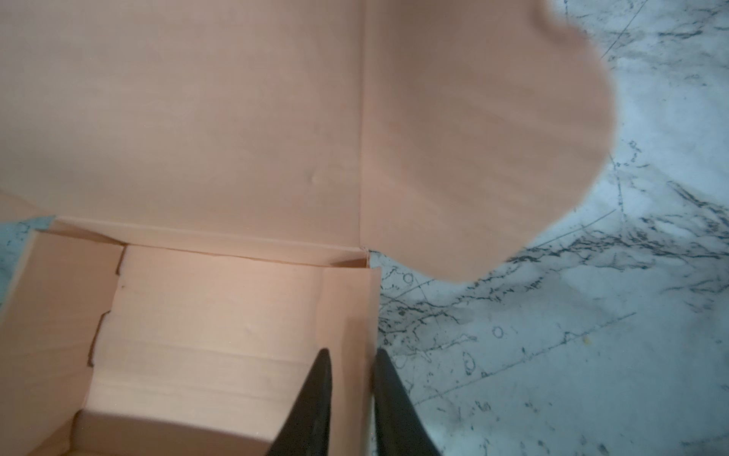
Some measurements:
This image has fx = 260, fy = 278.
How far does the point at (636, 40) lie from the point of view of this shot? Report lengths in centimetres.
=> It's roughly 18.7 centimetres from the lens.
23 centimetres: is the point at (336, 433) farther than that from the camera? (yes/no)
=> no
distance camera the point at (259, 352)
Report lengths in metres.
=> Close to 0.140 metres.
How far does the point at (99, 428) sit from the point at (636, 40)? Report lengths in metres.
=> Somewhere around 0.412 metres.
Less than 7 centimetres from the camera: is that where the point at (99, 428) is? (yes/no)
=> no
